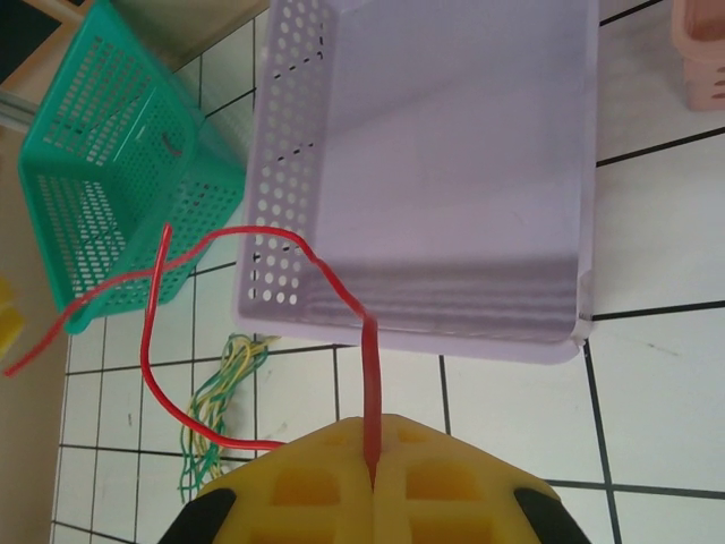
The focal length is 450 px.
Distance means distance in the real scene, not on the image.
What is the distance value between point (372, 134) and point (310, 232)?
10.5 centimetres

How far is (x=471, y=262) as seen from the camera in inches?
13.03

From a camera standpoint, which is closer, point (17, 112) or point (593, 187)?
point (593, 187)

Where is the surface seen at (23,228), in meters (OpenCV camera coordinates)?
(-0.545, -0.078, 0.712)

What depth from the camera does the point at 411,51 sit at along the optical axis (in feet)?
1.279

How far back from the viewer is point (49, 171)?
61.5cm

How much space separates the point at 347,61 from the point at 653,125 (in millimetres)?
274

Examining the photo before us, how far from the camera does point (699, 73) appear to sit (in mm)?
218

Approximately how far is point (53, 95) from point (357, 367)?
55.0cm

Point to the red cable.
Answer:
[369, 375]

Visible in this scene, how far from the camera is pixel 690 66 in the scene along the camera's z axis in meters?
0.213

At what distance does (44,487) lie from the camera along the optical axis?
2.235 feet

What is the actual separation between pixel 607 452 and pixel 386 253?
0.683ft

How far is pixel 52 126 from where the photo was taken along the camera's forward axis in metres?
0.605

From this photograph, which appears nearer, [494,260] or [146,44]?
[494,260]

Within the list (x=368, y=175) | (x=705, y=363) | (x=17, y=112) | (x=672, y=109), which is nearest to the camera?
(x=705, y=363)

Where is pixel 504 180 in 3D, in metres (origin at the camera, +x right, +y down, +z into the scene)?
(0.104, -0.070, 0.326)

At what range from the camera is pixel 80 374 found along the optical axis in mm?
638
